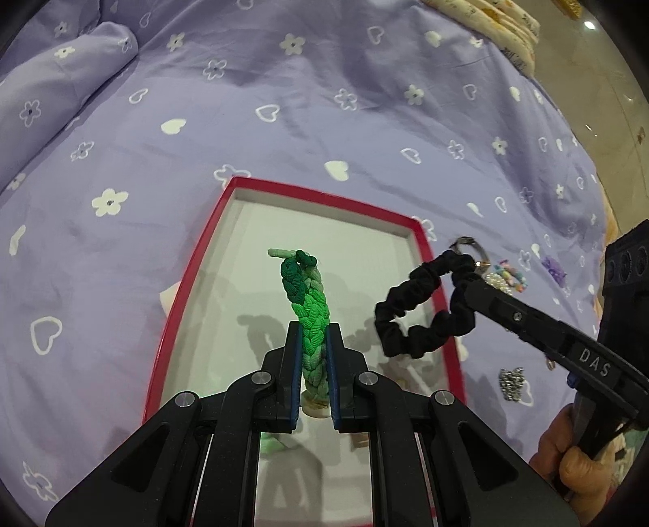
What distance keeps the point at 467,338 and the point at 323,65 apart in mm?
454

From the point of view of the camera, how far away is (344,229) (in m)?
0.263

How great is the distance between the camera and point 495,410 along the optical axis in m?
0.171

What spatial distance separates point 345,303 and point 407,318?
0.201ft

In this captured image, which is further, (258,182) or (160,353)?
(258,182)

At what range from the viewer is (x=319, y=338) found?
11.6cm

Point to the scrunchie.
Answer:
(422, 307)

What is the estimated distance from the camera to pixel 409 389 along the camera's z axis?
172 mm

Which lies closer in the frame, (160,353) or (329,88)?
(160,353)

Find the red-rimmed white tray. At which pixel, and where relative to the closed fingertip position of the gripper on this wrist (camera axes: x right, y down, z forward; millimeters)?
(324, 199), offset (12, -105, 124)

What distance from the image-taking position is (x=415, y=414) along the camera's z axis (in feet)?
0.208

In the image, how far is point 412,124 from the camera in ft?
1.270

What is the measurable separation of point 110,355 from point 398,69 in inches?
21.82

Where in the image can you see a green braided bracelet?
(306, 295)

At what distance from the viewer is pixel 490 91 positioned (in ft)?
1.121

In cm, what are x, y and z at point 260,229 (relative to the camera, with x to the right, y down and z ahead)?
(-5.0, -3.5, 23.2)

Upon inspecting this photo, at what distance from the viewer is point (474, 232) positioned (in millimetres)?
324

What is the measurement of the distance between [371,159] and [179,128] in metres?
0.282

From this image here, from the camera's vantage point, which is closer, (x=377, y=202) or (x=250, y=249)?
(x=250, y=249)

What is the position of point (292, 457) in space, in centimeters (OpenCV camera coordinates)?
(-1.3, 12.1, 12.6)
